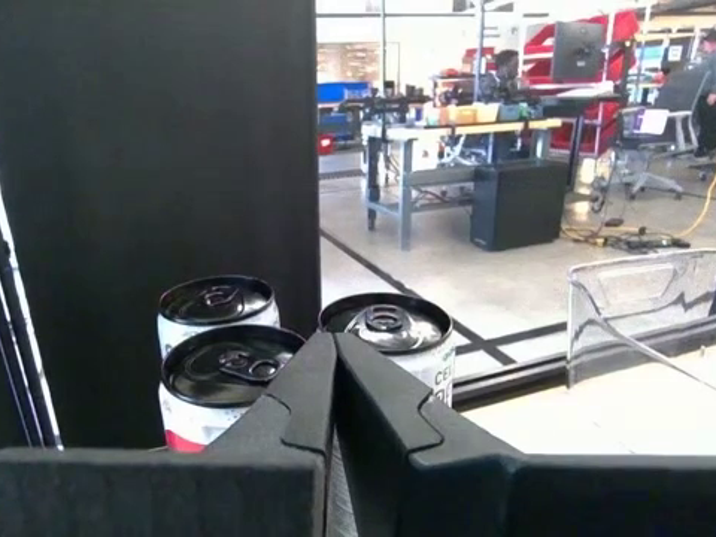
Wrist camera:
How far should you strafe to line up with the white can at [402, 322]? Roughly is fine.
Right: 34 mm

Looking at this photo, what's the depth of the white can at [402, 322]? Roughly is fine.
199 mm

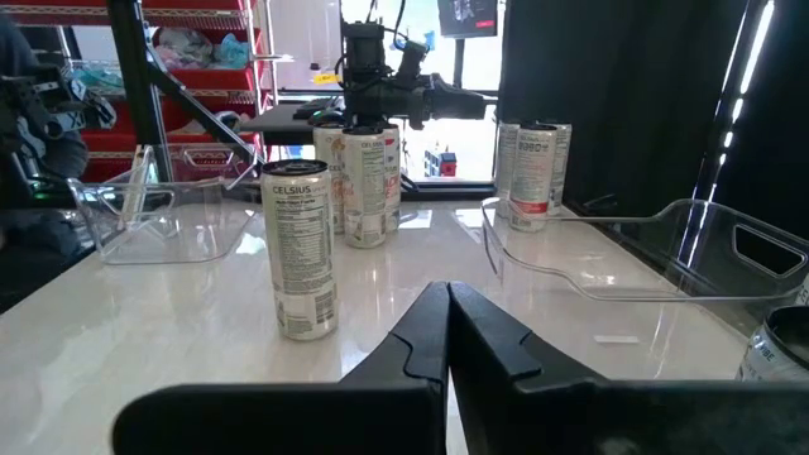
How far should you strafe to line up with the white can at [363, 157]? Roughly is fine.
Left: 73 mm

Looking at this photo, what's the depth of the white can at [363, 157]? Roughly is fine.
519 mm

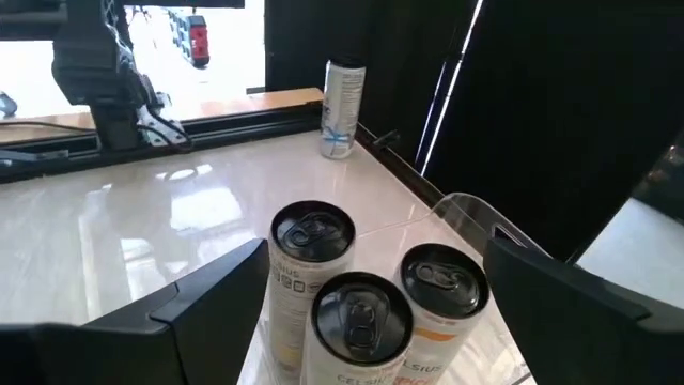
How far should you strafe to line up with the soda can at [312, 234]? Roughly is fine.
Left: 33 mm

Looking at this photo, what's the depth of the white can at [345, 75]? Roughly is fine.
496 mm

